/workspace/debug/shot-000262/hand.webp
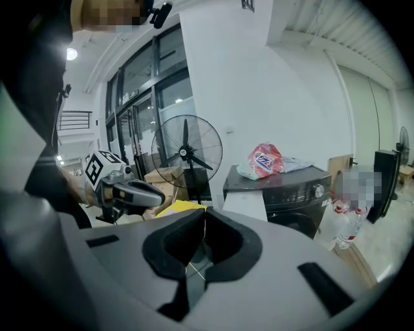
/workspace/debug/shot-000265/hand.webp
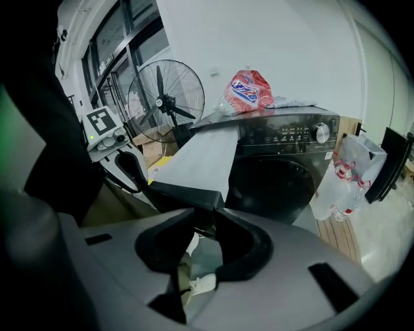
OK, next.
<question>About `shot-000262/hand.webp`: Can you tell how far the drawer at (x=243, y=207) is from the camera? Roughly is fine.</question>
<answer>about 370 mm</answer>
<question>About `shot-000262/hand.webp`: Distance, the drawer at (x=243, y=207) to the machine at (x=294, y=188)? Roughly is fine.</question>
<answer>about 261 mm</answer>
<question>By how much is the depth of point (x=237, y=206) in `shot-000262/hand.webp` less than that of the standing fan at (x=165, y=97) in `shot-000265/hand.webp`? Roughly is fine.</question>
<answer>366 mm</answer>
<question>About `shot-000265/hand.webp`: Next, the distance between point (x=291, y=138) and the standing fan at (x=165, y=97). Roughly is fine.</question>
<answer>about 969 mm</answer>
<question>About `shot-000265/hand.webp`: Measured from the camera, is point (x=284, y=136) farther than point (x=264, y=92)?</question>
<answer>no</answer>
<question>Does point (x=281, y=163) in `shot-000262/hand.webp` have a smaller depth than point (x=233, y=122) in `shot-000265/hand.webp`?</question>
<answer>no</answer>
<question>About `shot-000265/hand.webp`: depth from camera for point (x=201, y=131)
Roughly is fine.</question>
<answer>about 388 mm</answer>
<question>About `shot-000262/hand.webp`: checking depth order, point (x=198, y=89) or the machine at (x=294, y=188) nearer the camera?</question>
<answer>the machine at (x=294, y=188)</answer>
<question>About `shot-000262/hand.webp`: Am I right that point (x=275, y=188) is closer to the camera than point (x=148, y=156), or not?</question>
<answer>yes</answer>
